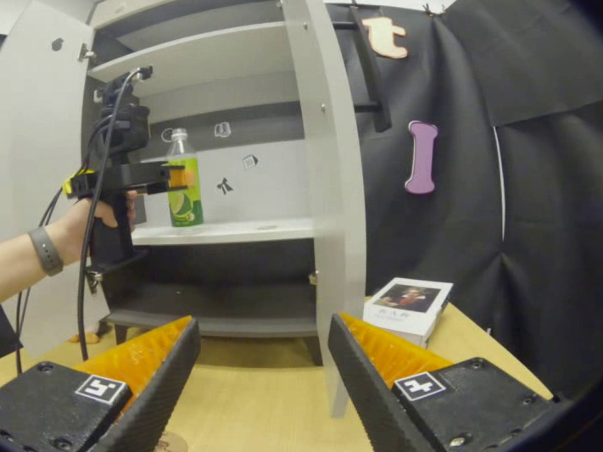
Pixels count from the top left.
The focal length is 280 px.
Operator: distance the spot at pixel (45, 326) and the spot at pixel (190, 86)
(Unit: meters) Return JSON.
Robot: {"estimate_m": 0.740}
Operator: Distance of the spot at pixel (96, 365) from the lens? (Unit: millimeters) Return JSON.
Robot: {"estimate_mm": 75}
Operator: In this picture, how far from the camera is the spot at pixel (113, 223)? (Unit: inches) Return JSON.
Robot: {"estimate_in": 10.0}
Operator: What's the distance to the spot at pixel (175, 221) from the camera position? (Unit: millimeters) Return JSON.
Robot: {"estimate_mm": 514}
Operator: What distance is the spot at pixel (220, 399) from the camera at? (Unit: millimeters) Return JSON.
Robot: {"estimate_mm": 422}
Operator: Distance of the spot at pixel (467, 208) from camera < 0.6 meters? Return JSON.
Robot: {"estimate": false}
